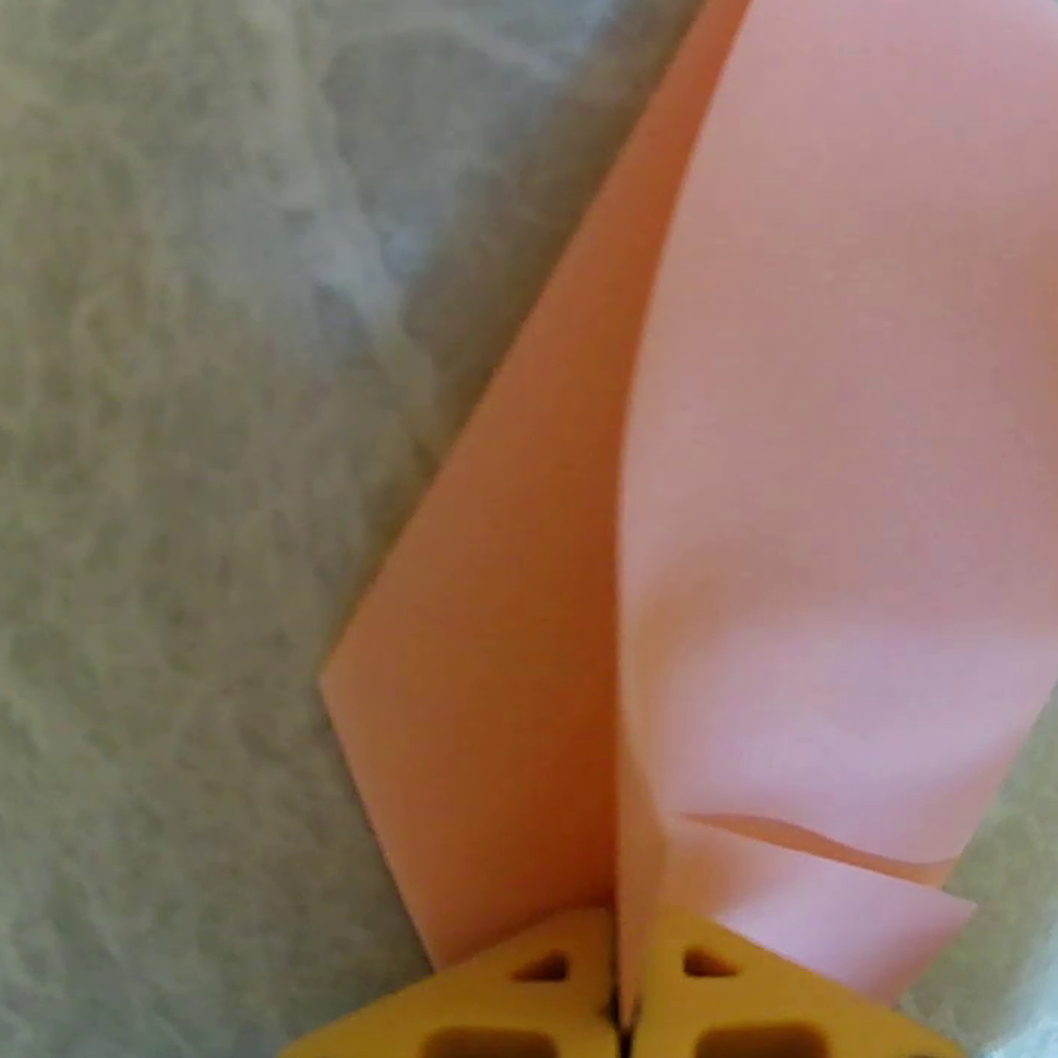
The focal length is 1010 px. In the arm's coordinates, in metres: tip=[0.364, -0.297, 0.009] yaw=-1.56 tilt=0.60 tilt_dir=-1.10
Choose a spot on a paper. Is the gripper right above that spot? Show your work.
Paper: at (867, 309)
Going straight down, the gripper lands at: (541, 900)
Offset right in the image: about 0.033 m
Offset up in the image: about 0.058 m
Image right, in the arm's axes = (cos(yaw), sin(yaw)) = (cos(-1.56), sin(-1.56)) = (0.011, -1.000)
Image up, in the arm's axes = (-sin(yaw), cos(yaw)) = (1.000, 0.011)
Move = offset right * image right + offset up * image up = 0.033 * (0.011, -1.000) + 0.058 * (1.000, 0.011) = (0.058, -0.032) m
New position = tip + move = (0.364, -0.297) + (0.058, -0.032) = (0.422, -0.329) m
Distance to move = sqrt(0.058^2 + (-0.032)^2) = 0.066 m
Lined up (within 0.02 m)? 0.066 >= 0.02, so no
